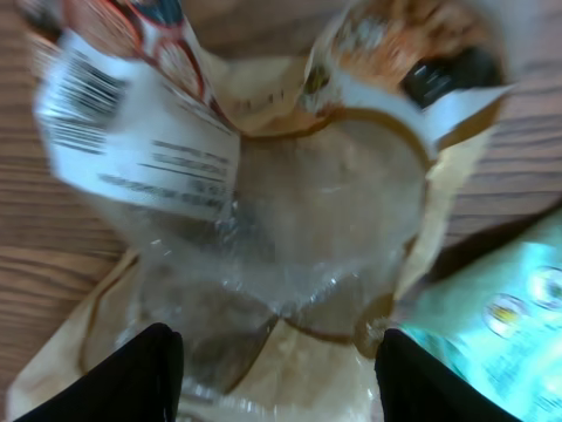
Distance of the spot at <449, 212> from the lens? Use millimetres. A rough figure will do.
about 140 millimeters
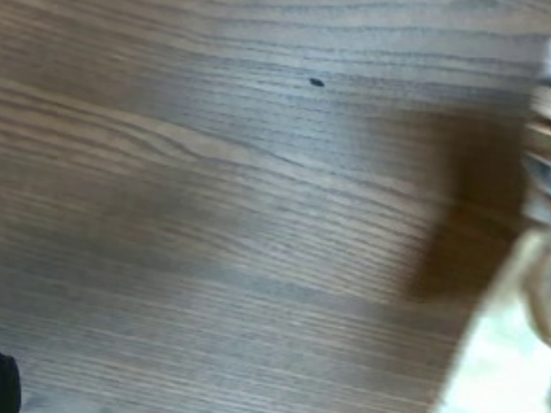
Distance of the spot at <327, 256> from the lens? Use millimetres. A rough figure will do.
about 363 millimeters
